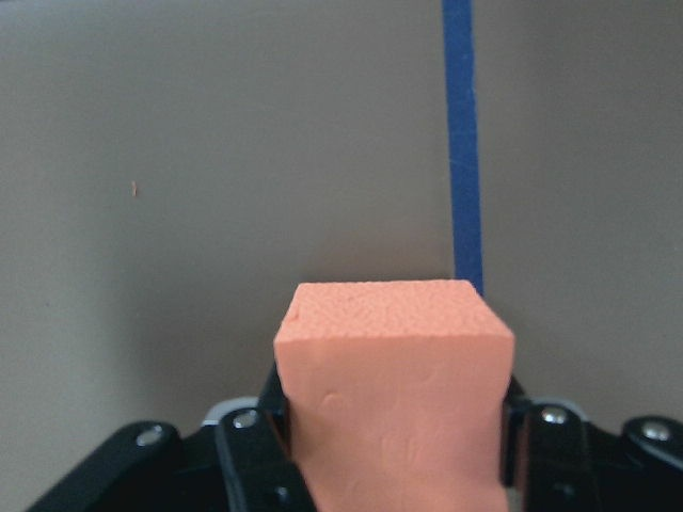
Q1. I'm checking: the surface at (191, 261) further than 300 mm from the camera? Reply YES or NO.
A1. NO.

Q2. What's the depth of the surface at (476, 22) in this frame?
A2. ~162 mm.

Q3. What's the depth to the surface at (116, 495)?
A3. ~87 mm.

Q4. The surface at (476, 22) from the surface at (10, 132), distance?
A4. ~163 mm.

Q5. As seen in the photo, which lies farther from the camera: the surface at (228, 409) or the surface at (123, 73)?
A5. The surface at (123, 73).

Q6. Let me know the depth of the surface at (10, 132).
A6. ~173 mm.

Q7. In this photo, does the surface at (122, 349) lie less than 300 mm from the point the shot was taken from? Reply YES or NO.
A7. YES.

